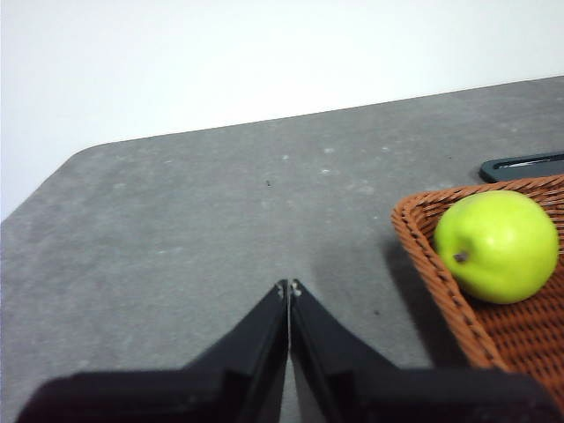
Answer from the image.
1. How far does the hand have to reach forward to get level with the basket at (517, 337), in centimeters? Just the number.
9.1
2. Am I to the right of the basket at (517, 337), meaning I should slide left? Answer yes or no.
No.
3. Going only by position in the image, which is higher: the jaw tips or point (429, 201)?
Point (429, 201).
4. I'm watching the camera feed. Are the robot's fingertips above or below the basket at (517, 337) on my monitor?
Above.
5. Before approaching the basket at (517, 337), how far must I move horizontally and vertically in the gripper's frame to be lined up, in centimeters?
right: 14.1, down: 8.7
